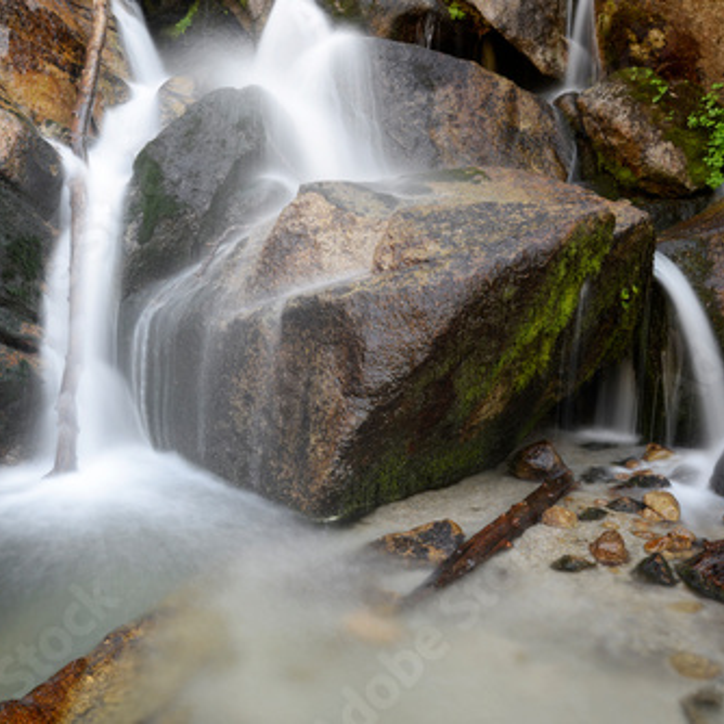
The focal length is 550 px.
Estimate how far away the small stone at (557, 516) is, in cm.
419.1
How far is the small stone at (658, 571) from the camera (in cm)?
343.5
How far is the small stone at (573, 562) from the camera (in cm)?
361.9
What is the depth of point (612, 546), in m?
3.693
